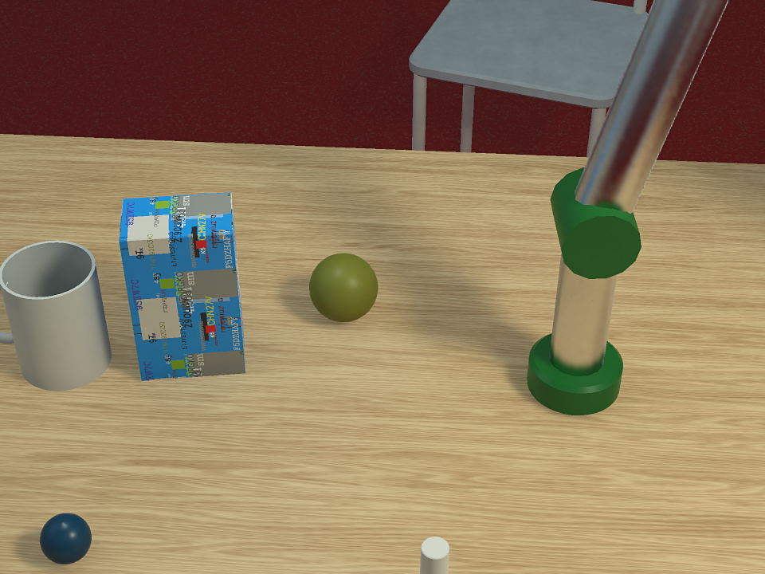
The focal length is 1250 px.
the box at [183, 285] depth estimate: 43 inches
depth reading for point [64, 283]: 46 inches
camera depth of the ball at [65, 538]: 38 inches
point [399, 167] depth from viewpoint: 56 inches
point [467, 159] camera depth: 57 inches
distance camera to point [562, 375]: 44 inches
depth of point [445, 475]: 42 inches
